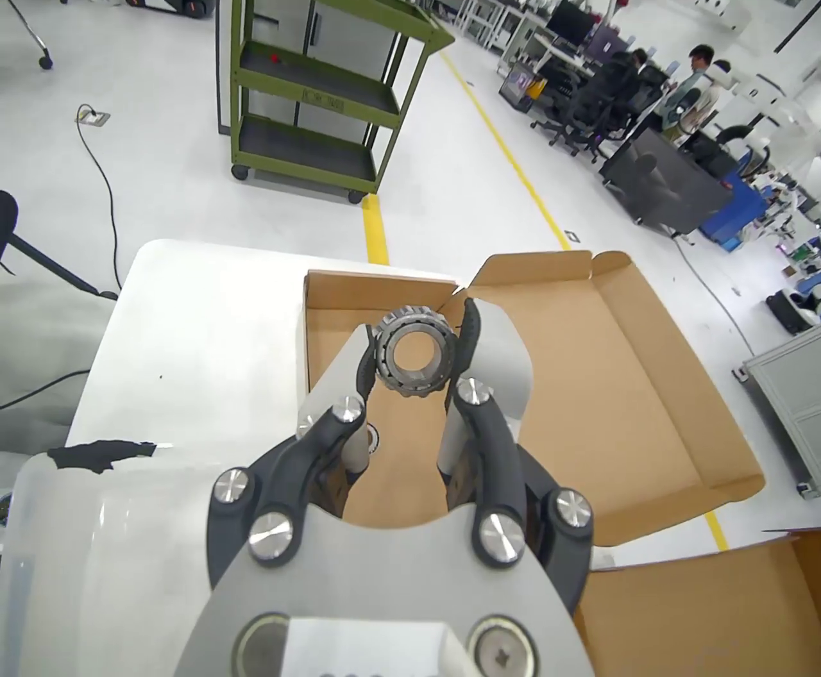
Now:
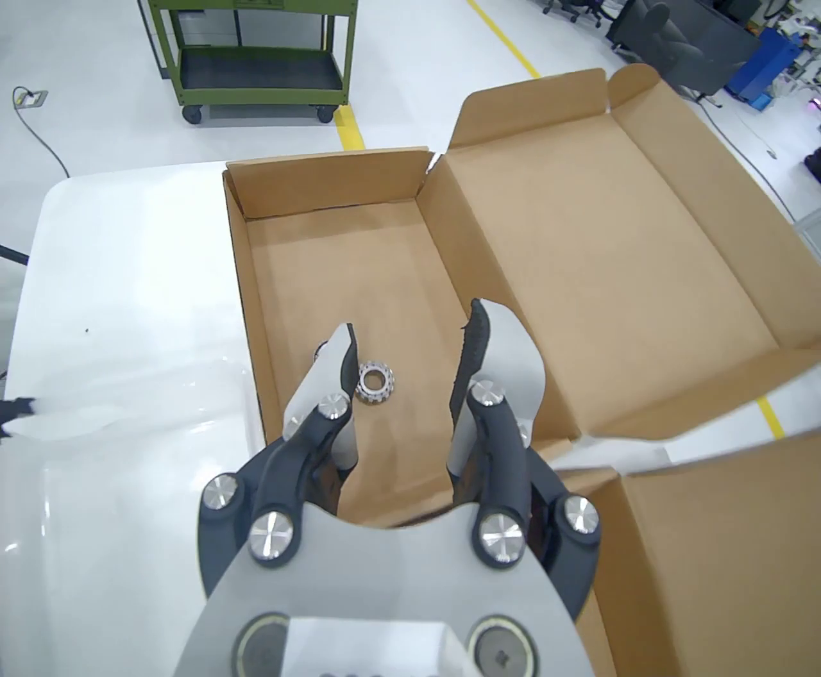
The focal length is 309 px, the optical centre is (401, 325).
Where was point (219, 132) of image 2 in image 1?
[260, 192]
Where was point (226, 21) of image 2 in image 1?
[288, 105]
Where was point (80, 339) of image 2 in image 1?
[152, 384]
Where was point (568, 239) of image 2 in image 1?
[551, 373]
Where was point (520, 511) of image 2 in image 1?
on the gripper
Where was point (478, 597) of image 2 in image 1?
on the gripper
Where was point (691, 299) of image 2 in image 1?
[636, 435]
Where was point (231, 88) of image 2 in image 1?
[281, 160]
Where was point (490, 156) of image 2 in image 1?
[501, 296]
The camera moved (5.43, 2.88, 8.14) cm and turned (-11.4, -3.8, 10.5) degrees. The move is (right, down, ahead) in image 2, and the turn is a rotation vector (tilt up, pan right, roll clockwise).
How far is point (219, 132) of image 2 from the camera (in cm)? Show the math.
In image 1: (260, 192)
Lens distortion: too large to triangulate
Depth ≈ 114.2 cm
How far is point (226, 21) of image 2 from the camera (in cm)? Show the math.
In image 1: (288, 105)
Lens distortion: too large to triangulate
Depth ≈ 107.7 cm
